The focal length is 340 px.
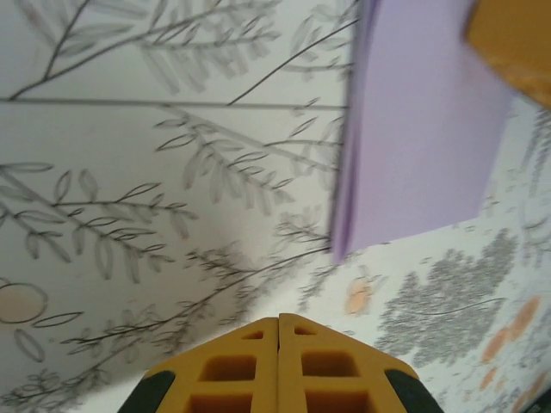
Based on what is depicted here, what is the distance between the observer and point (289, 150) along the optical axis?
0.090 m

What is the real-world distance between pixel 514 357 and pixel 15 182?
359 mm

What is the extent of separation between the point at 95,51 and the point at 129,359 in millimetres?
71

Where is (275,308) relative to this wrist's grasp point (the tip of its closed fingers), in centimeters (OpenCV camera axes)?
(-0.1, -0.3, 1.3)

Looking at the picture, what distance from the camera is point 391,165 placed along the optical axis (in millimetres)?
114

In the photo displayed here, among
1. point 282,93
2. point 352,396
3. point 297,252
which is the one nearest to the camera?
point 352,396

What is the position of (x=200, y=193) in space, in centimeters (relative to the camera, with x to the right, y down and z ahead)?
(-1.7, -0.3, 8.0)

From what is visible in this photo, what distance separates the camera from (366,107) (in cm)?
10.0

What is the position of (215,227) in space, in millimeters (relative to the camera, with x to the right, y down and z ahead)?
(-14, 5, 86)

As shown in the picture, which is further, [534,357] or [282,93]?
[534,357]

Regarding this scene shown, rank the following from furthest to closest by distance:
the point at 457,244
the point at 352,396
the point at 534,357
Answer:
the point at 534,357 → the point at 457,244 → the point at 352,396

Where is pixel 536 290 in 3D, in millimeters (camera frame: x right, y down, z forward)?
(199, 63, 252)

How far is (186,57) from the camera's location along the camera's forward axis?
69 mm

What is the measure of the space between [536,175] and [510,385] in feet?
0.745

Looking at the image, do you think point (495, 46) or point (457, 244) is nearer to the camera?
point (495, 46)

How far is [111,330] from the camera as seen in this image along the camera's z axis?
0.080m

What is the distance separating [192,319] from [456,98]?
0.116 metres

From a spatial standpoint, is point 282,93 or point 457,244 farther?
point 457,244

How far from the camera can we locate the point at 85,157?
65mm

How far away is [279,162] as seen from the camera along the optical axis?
0.293ft

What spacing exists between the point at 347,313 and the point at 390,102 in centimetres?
7.8

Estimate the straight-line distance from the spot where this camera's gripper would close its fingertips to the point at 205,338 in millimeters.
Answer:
21

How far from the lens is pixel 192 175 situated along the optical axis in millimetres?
78

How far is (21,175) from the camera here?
0.061m

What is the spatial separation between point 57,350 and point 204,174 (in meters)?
0.051

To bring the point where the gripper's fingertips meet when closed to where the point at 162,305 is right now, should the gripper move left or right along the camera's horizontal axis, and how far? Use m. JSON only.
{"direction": "left", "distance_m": 0.029}

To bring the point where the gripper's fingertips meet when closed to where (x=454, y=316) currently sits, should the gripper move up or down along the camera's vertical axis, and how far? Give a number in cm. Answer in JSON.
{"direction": "down", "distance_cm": 2.5}
